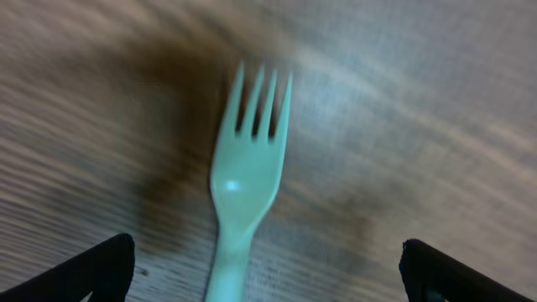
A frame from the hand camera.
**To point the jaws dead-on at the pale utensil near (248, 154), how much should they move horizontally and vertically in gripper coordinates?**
Left by 0.3 in; up by 1.0 in

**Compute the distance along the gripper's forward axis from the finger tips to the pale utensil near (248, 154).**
0.8 in

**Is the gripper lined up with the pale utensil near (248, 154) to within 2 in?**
Yes

